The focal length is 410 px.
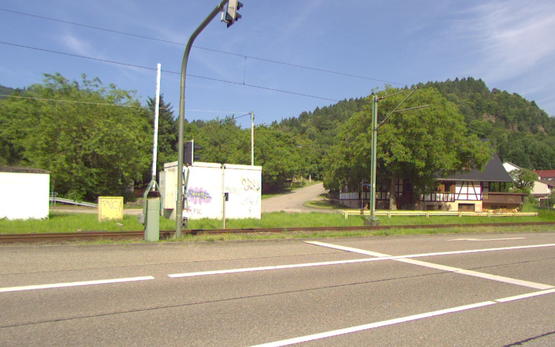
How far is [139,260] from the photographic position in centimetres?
821

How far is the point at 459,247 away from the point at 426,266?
3.98 metres

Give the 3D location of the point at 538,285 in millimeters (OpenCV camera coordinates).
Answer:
(4429, 1830, 6957)

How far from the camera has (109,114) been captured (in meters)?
37.7

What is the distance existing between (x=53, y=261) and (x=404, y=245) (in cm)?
909

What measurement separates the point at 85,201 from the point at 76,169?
3.28m

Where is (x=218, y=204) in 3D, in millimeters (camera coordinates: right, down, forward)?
(-3261, 1623, 22138)

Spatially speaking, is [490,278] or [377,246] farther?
[377,246]

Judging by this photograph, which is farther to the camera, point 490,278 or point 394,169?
point 394,169

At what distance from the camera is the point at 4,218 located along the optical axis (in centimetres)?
1667

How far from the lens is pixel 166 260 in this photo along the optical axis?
26.4 feet

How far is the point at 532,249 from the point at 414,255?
14.8 ft

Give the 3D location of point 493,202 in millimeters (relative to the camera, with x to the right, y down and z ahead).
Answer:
(26815, 3532, 51382)

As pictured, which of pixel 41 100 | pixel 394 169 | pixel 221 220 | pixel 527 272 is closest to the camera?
pixel 527 272

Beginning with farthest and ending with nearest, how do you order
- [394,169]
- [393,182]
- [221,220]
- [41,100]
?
1. [393,182]
2. [394,169]
3. [41,100]
4. [221,220]

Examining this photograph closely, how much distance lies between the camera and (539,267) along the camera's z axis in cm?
865

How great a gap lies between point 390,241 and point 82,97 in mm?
33503

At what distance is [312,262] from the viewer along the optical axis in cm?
847

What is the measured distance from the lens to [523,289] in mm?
6663

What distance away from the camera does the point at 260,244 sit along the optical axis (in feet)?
36.2

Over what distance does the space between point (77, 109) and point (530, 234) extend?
42.2 metres

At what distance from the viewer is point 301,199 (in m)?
52.6

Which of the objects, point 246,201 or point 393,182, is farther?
point 393,182
